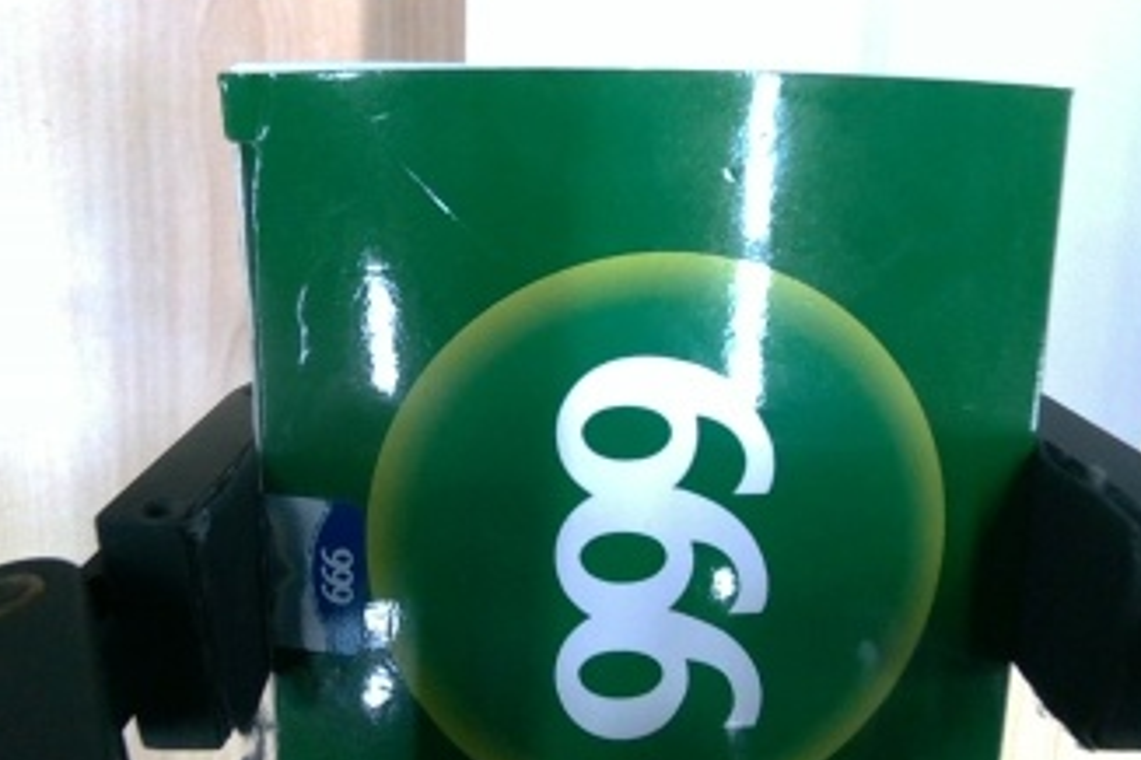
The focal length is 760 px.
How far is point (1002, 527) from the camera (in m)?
0.078
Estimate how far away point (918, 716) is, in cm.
8.0
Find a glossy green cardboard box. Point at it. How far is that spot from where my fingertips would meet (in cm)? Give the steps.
Where the fingertips would meet: pixel (622, 411), depth ~ 11.2 cm
Glossy green cardboard box: pixel (652, 295), depth ~ 7.1 cm
Ahead = object depth - fingertip depth = 7.1 - 11.2 = -4.1 cm
Right of the fingertips ~ 0.0 cm
Down from the fingertips ~ -1.3 cm
Distance = sqrt(ahead**2 + right**2 + down**2) = sqrt((-4.1)**2 + 0.0**2 + (-1.3)**2) = 4.3 cm
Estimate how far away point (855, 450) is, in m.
0.074
